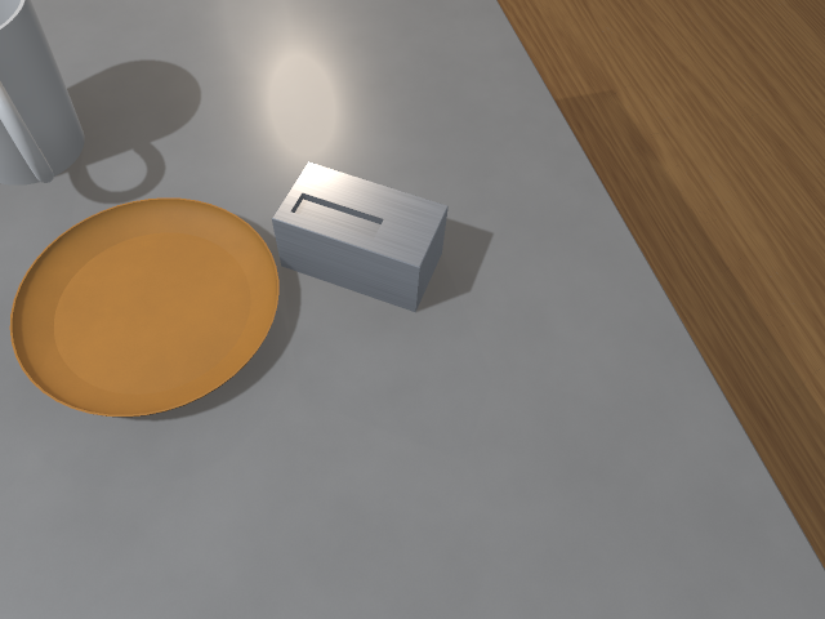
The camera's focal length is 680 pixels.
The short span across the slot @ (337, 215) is 16 mm.
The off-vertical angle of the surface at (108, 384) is 88 deg.
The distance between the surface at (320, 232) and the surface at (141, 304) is 120 mm.
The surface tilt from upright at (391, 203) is 90 deg.
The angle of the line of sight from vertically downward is 32 deg.
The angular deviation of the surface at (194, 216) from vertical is 57 deg.
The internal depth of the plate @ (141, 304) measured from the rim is 12 mm.
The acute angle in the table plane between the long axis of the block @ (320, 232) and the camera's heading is 73 deg.
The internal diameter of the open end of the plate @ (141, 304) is 149 mm.
